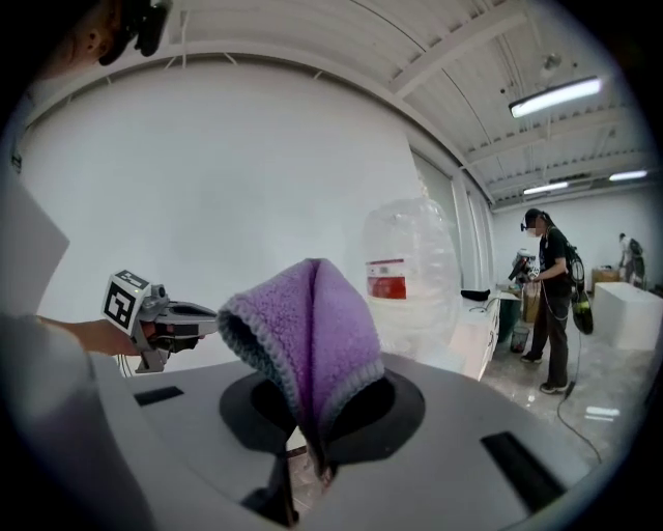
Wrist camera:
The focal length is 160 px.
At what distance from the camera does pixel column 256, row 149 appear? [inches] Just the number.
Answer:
24.4
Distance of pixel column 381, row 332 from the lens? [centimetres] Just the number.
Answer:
39.8
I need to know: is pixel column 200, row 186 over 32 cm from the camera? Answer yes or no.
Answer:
Yes
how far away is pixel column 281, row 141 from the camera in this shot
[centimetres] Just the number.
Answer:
67.7
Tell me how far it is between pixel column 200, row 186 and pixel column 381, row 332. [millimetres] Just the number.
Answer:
876
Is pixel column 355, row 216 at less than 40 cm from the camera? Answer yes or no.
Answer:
No
